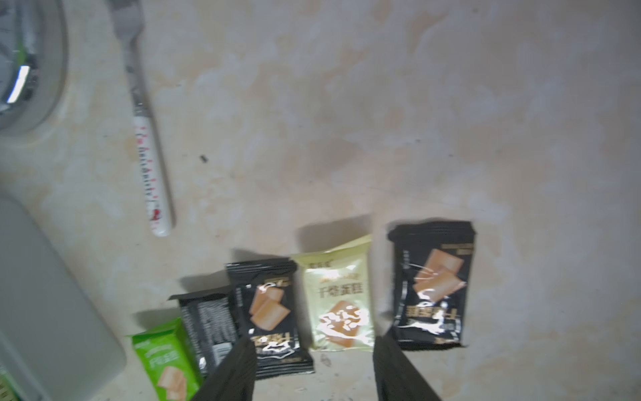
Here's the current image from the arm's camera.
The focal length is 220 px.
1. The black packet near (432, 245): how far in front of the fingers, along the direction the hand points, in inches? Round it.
2 inches
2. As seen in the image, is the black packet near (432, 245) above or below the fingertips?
above
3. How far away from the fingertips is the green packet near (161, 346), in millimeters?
168 millimeters
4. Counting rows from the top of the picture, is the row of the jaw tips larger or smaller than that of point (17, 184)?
larger
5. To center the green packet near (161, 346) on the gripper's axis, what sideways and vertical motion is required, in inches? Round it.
left 5 inches, down 4 inches
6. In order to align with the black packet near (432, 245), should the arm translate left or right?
right
